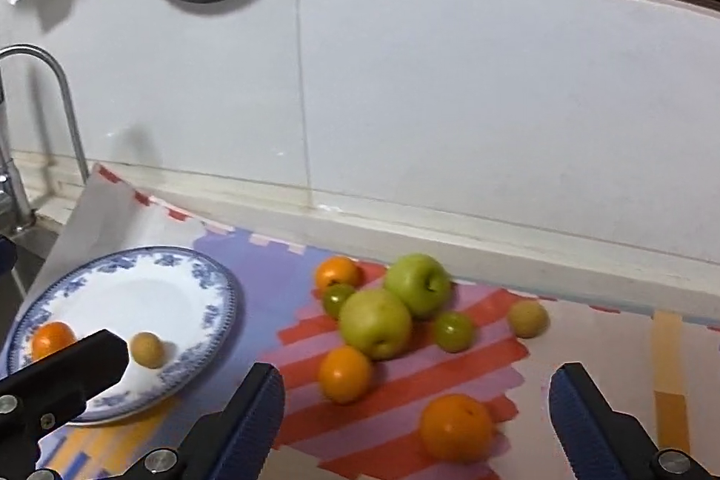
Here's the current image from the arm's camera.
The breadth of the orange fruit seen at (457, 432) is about 4 cm.
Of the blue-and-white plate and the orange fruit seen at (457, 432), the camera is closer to the orange fruit.
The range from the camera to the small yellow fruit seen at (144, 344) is 28 cm.
